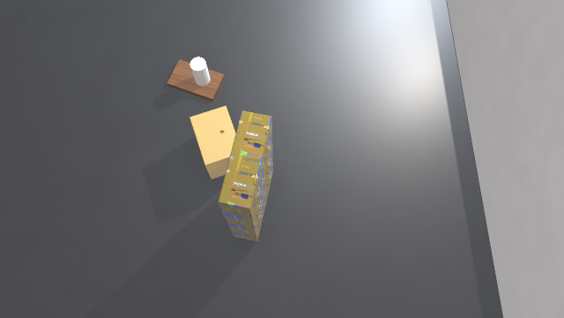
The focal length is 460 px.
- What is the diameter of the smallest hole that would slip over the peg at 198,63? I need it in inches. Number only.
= 0.9
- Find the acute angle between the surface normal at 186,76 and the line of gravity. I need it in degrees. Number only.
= 0
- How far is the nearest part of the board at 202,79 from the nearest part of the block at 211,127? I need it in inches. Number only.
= 1.8
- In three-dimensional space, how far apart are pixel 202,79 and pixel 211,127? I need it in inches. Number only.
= 4.2
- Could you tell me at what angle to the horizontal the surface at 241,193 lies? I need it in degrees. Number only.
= 0
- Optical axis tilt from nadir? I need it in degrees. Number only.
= 20
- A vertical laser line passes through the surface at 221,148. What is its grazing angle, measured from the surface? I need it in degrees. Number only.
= 90
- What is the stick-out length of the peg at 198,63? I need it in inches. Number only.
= 1.8
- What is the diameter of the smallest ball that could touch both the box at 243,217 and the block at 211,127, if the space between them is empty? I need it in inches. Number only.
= 0.3
